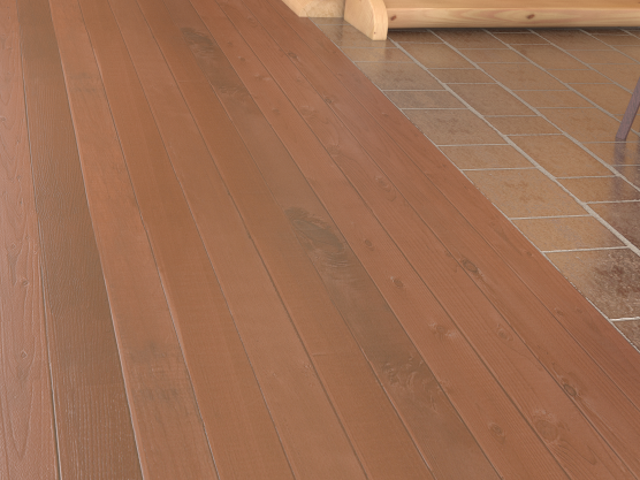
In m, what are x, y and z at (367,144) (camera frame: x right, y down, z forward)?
(0.23, -0.47, 4.98)

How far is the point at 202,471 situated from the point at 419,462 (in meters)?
0.60

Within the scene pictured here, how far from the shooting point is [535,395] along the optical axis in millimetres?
3227

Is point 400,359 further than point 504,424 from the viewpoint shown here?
Yes

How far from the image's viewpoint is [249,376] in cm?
317

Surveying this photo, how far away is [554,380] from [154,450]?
130 centimetres

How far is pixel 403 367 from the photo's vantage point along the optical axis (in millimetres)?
3292

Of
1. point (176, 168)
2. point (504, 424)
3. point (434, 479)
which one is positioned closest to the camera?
point (434, 479)

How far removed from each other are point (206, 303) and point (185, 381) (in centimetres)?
46

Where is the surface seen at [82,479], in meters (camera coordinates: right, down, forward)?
(-0.61, 0.61, 2.70)

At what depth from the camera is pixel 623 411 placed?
3194 mm

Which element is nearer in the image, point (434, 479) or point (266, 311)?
point (434, 479)

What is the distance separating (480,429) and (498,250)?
1.20 m

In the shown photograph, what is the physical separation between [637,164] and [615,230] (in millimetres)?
879

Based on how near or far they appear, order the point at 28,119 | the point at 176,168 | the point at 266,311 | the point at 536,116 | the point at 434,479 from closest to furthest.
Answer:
the point at 434,479
the point at 266,311
the point at 176,168
the point at 28,119
the point at 536,116

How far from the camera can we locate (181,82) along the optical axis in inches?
218

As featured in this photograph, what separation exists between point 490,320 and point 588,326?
35cm

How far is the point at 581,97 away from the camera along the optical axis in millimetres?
6005

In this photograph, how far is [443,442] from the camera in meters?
2.97

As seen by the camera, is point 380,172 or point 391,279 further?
point 380,172

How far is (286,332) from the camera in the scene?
11.2 ft

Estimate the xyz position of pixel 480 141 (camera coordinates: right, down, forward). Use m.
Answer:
(0.82, -0.51, 5.18)

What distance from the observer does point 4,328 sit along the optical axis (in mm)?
3272
